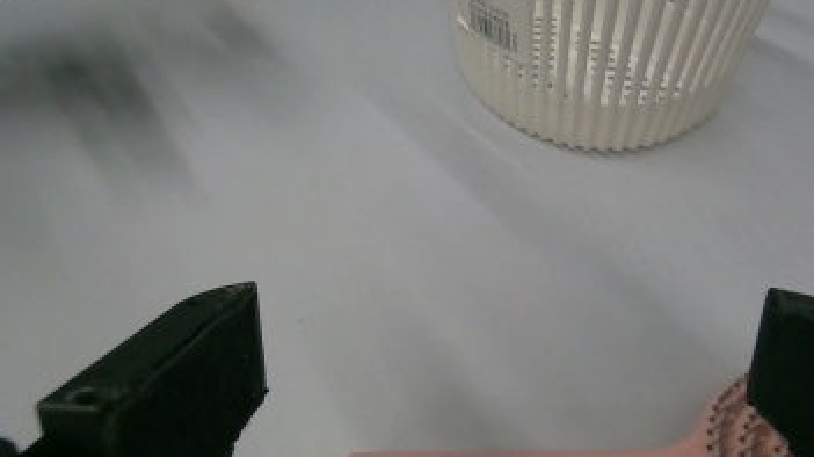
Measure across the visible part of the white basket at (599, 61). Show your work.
Real size ~ 12.5 cm
Edge pixels: (462, 67), (733, 67)
Size in the image = 733 - 462 = 271 px
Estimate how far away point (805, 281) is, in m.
0.197
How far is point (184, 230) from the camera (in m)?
0.240
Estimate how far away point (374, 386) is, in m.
0.188
